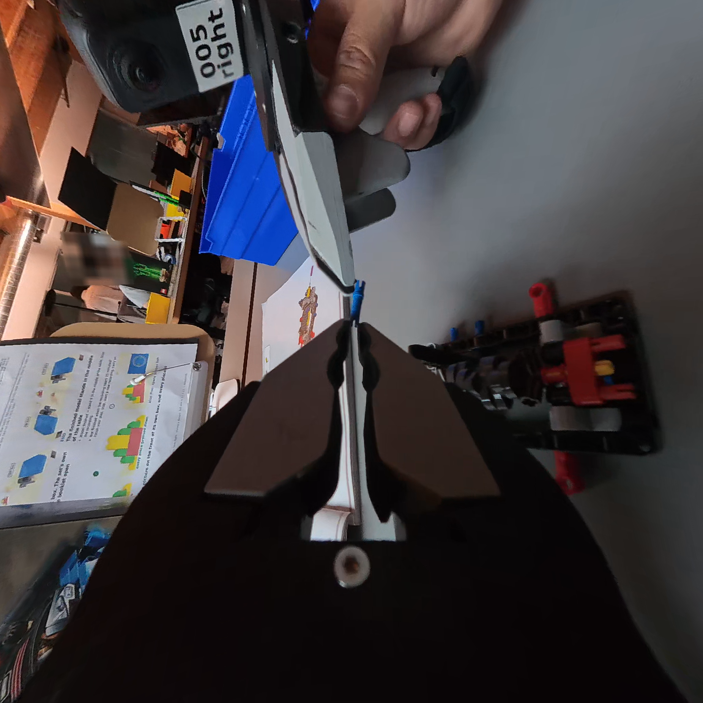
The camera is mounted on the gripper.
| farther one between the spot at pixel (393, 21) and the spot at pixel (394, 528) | the spot at pixel (394, 528) |
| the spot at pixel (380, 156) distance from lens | 15.1 centimetres |
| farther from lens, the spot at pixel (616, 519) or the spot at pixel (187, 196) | the spot at pixel (187, 196) |
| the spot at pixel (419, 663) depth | 4.0 centimetres |
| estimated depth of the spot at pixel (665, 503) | 9.9 centimetres |
